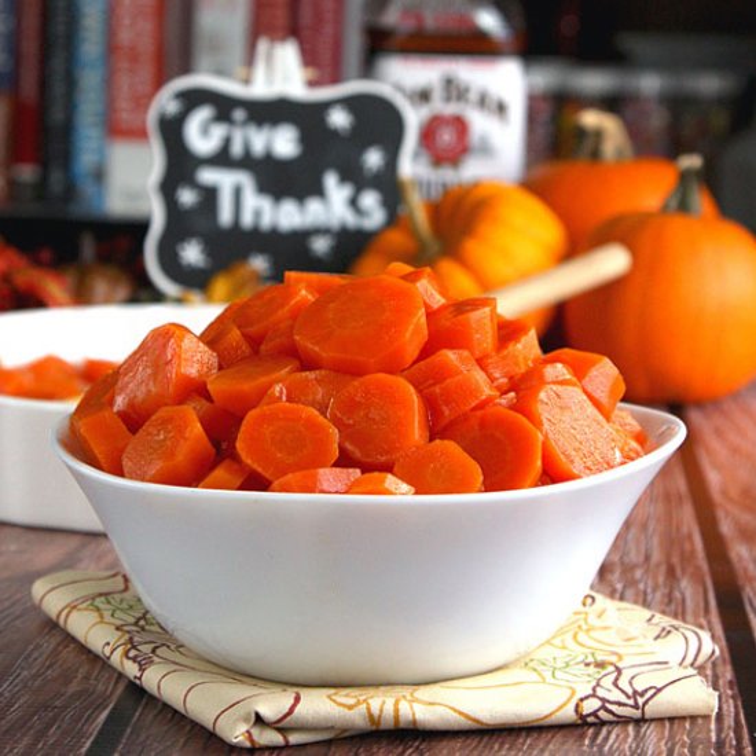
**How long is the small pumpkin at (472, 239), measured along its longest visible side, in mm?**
98 mm

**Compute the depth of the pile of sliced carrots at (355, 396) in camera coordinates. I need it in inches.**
20.9 in

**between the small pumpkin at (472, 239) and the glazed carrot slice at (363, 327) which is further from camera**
the small pumpkin

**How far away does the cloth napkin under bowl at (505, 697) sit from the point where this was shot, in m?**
0.540 m

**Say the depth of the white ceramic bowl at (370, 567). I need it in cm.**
51.5 cm

